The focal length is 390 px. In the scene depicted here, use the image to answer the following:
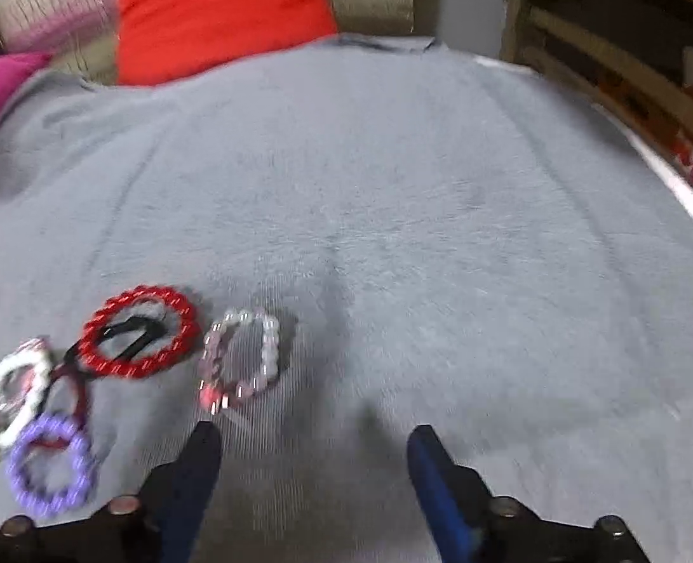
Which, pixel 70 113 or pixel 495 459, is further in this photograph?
pixel 70 113

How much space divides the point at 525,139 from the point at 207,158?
0.852 feet

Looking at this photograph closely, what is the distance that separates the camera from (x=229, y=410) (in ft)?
0.526

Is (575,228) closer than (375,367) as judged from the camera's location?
No

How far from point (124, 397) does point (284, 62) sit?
0.456 m

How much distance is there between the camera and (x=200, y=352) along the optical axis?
0.589 feet

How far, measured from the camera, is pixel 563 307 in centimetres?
18.4

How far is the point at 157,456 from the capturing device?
0.146 meters

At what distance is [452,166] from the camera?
260 mm

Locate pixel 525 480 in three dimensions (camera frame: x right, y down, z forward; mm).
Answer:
(76, 79, 133)

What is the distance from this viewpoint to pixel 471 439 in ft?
0.483

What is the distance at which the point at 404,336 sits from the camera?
0.181m

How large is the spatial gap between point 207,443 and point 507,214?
0.210 metres

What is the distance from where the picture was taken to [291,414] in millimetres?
159

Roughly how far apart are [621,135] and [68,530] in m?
0.482

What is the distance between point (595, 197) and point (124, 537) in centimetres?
31.4

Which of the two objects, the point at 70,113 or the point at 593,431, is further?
the point at 70,113

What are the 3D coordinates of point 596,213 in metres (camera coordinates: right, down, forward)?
(0.174, -0.052, 0.229)

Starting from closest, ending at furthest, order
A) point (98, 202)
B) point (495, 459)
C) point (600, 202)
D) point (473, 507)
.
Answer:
point (473, 507) < point (495, 459) < point (600, 202) < point (98, 202)

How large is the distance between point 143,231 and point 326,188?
130mm

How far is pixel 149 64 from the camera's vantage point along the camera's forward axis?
21.45 inches

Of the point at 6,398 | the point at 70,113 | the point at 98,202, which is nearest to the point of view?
the point at 6,398

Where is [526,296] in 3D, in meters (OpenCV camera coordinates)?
(0.095, 0.006, 0.190)
